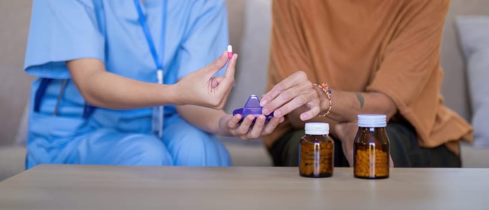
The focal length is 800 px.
Of the two, the green trousers and the white bottle cap at 371,120, the one nearest the camera is the white bottle cap.
Measured from the camera, the closer of the amber medicine bottle at 371,148 and the beaded bracelet is the amber medicine bottle.
For the white bottle cap at 371,120 versus the beaded bracelet, the larger object is the beaded bracelet.
